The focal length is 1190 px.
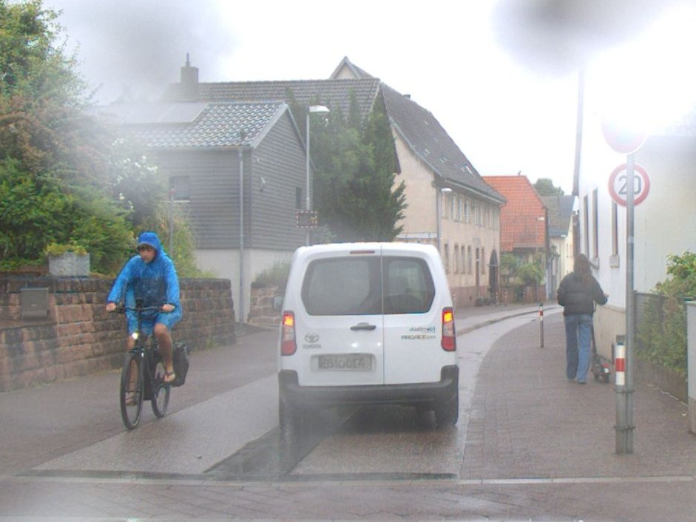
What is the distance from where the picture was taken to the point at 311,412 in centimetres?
1120

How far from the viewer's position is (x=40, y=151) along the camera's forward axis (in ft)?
71.2

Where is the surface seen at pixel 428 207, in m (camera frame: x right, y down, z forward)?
(4.40, -2.81, 65.16)

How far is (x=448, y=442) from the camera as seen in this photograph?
432 inches

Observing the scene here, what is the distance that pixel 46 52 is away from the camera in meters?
27.7

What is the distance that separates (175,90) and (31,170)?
1248 inches

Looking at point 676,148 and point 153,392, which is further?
point 676,148

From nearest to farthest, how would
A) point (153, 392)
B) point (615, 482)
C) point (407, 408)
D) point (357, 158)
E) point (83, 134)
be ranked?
point (615, 482)
point (407, 408)
point (153, 392)
point (83, 134)
point (357, 158)

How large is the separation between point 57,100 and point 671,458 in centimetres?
1731

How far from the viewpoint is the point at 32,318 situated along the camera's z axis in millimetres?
17621

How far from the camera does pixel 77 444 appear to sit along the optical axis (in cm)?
1033

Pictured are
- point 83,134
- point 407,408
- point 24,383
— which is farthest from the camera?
point 83,134

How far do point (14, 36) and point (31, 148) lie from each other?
20.9ft

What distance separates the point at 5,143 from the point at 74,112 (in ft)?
15.1

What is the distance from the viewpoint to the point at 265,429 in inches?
449

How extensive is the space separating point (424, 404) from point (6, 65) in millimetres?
17779

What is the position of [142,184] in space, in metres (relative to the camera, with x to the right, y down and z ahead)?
(-4.18, -1.50, 25.03)

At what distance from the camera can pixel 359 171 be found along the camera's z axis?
44074 mm

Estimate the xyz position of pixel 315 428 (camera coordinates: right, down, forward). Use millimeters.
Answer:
(-294, 1486, 11213)

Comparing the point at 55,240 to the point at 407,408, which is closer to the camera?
the point at 407,408

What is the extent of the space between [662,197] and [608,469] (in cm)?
979

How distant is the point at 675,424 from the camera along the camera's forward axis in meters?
10.5
